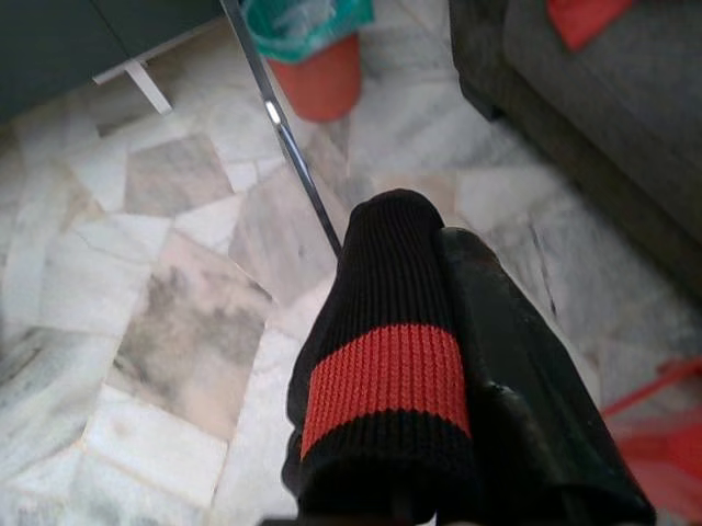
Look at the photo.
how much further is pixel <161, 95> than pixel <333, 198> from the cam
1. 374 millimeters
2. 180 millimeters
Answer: 2.
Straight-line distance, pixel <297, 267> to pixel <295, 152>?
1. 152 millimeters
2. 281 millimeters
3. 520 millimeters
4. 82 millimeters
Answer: 2.
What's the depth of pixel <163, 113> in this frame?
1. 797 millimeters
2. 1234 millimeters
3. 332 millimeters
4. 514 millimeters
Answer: 2.
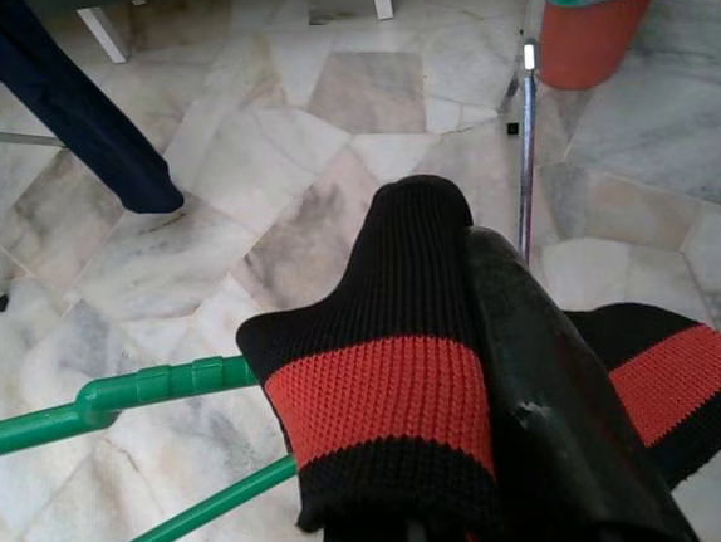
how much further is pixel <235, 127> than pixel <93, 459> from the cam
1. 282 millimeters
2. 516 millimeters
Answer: 1.
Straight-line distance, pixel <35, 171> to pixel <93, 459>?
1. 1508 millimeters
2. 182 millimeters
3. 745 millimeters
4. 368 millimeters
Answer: 3.
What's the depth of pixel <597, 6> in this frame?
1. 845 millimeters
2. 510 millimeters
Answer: 1.
